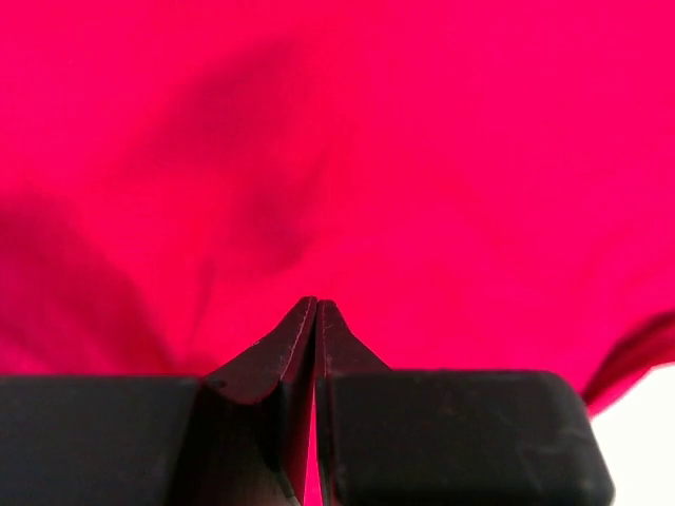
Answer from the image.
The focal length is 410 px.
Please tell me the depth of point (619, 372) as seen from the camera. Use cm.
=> Seen from the camera, point (619, 372) lies at a depth of 23.0cm.
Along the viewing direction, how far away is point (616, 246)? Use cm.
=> The camera sees point (616, 246) at a depth of 20.5cm.
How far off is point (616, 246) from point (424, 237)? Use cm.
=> The straight-line distance between point (424, 237) and point (616, 246) is 10.6cm.
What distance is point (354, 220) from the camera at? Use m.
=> Looking through the camera, point (354, 220) is about 0.167m away.
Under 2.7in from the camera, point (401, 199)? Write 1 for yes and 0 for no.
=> 0
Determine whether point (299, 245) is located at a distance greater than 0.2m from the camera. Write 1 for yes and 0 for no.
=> 0
